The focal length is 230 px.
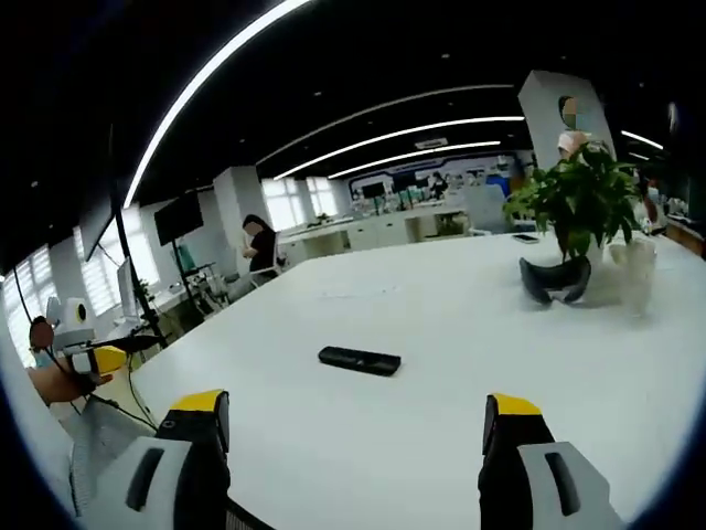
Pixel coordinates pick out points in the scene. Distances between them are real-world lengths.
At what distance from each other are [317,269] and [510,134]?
3845 mm

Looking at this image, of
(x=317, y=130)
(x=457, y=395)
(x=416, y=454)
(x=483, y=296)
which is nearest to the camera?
(x=416, y=454)

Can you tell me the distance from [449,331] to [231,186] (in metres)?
3.680

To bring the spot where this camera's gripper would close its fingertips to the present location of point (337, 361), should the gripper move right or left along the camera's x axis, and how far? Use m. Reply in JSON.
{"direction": "left", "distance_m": 0.041}

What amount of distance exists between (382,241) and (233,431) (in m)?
2.195

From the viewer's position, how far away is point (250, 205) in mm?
3279

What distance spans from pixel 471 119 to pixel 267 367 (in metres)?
3.715

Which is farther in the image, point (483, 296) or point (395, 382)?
point (483, 296)

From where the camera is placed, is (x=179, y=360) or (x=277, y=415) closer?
(x=277, y=415)

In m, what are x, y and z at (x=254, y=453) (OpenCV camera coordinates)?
(-0.134, 0.231, 0.226)

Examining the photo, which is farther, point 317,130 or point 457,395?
point 317,130

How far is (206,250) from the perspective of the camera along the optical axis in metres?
3.189

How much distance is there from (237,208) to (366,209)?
2.118 meters

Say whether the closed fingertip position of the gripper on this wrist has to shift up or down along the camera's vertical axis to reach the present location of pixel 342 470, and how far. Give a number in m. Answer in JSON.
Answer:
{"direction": "down", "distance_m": 0.156}

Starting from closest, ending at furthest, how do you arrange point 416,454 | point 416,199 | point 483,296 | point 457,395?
point 416,454 → point 457,395 → point 483,296 → point 416,199

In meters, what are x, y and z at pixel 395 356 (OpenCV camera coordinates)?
(0.065, 0.120, 0.352)

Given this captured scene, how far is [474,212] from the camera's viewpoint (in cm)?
145.4

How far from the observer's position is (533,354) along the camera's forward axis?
266 mm

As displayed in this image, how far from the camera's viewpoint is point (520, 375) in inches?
9.58

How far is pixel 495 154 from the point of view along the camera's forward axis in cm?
296.4

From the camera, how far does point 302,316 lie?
611mm

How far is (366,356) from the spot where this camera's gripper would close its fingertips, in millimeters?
251

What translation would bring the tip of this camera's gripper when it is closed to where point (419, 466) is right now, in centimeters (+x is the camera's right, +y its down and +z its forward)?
(5.7, 14.0, 5.2)

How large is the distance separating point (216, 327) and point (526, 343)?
845 millimetres

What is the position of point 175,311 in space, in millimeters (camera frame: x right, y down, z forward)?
(-1761, 309, 1788)

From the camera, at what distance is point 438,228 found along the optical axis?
9.823 feet

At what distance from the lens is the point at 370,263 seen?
3.089ft
